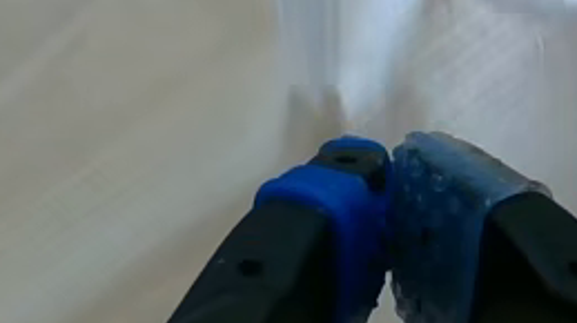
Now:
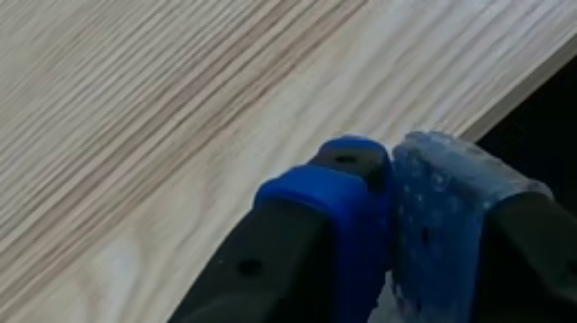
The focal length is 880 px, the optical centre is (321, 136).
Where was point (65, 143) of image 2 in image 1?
out of view
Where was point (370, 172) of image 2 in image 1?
on the gripper
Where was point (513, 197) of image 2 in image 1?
on the gripper
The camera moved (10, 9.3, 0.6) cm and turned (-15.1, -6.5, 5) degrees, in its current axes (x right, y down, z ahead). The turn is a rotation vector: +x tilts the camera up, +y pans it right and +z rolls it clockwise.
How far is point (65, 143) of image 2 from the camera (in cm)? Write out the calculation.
Match in image 1: out of view, so can't triangulate
Depth by eye ~ 21.7 cm
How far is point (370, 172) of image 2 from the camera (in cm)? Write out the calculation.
Match in image 1: it moves with the camera, so can't triangulate
Depth by eye ~ 11.6 cm
